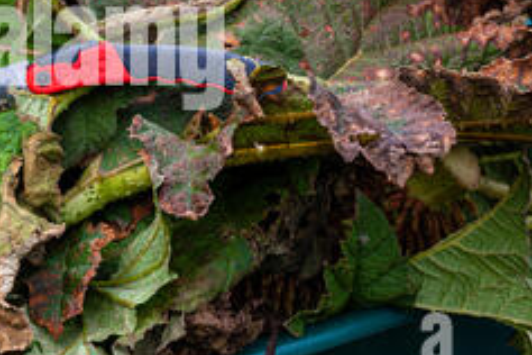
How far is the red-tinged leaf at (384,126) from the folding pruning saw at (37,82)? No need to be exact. 0.3 metres.
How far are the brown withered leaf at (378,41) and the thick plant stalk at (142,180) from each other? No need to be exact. 0.3 metres.
